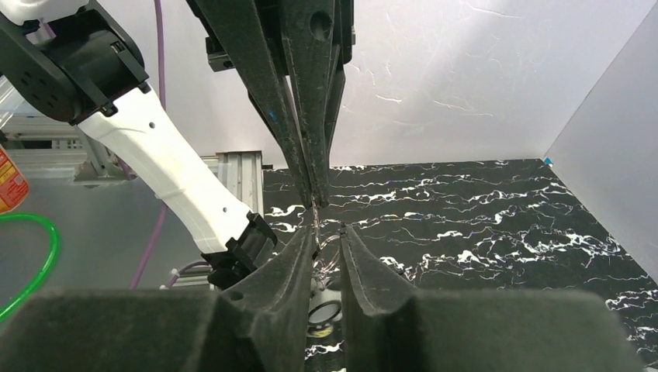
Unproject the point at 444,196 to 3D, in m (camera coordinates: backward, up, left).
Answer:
(-0.718, -0.015, -0.245)

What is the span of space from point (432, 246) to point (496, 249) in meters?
0.125

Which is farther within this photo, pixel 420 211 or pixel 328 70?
pixel 420 211

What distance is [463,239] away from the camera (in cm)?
63.8

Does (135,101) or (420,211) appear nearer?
(135,101)

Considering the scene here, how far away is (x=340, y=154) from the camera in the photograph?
0.753 meters

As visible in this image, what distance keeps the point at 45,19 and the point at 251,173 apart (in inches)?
17.85

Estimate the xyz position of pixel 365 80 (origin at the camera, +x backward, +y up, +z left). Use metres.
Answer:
(-0.658, 0.213, -0.069)

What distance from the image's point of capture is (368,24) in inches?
22.86

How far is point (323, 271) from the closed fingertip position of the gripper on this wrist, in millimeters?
423

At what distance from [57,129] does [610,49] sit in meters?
1.155

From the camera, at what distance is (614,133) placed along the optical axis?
2.300 feet

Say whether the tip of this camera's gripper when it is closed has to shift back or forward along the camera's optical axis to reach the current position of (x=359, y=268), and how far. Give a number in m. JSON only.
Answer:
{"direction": "back", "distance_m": 0.055}

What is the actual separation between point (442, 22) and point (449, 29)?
0.77 inches

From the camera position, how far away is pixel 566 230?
0.688 metres

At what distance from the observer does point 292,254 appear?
4.36 inches

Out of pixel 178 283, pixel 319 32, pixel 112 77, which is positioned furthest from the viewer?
pixel 178 283

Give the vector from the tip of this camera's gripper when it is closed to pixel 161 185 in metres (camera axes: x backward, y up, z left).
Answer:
(-0.209, 0.023, 0.178)

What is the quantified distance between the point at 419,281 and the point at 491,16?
19.23 inches

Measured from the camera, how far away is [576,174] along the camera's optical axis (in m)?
0.792

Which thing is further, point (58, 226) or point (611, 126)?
point (611, 126)

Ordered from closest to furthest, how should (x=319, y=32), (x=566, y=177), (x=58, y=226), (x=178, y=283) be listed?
1. (x=319, y=32)
2. (x=178, y=283)
3. (x=58, y=226)
4. (x=566, y=177)

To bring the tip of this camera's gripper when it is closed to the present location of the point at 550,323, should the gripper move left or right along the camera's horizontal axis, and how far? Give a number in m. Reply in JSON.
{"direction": "right", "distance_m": 0.023}

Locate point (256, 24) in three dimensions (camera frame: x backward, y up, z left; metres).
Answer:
(-0.118, 0.058, 0.026)

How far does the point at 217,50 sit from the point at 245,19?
0.205 ft

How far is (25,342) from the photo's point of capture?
1.23 inches

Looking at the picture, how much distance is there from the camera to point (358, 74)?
0.647 m
